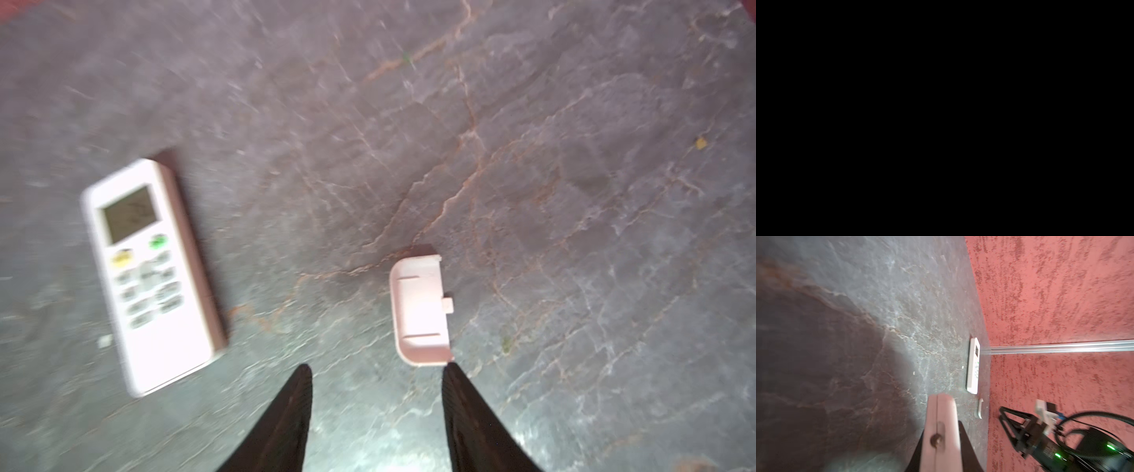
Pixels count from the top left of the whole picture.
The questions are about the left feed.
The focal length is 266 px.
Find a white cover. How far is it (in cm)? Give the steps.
Pixel: (420, 308)
Edge pixels: (392, 314), (453, 308)
Span in the image = √((453 - 392)² + (314 - 308)²) = 61 px
True span ≈ 3.5 cm
Distance from the camera = focal length · true span / span in the image = 266 · 3.5 / 61 = 15.3 cm
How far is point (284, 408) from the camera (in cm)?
7.3
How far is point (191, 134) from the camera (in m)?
0.192
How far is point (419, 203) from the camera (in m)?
0.166
